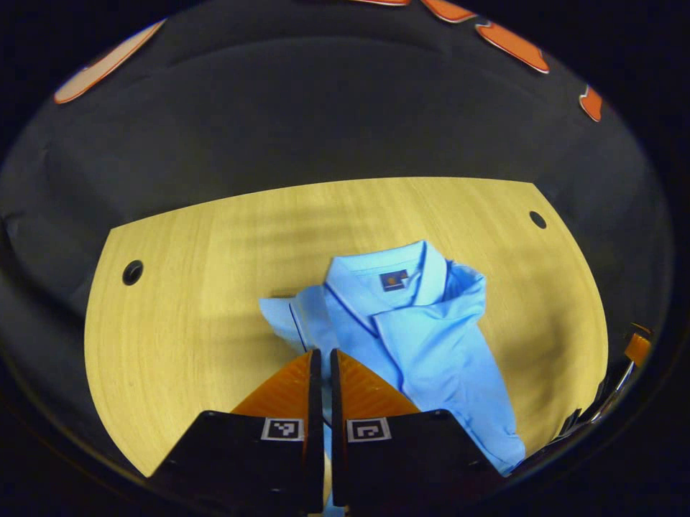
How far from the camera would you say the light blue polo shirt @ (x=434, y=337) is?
23.0 cm
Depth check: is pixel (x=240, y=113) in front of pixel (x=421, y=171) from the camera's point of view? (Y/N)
Y
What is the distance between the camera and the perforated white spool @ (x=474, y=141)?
Not in view
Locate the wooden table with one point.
(x=189, y=323)
